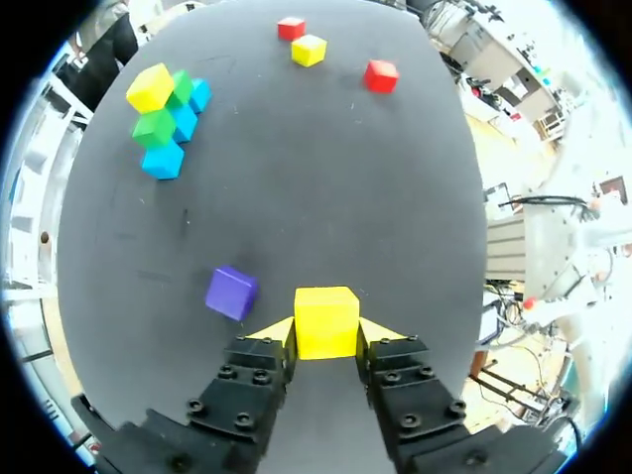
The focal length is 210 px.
* **sensor-to-yellow cube at (326, 316) distance:** 0.093 m
* **3D dist the purple cube at (232, 293) to the yellow cube at (326, 316):** 0.077 m
* **the purple cube at (232, 293) depth value:** 0.136 m
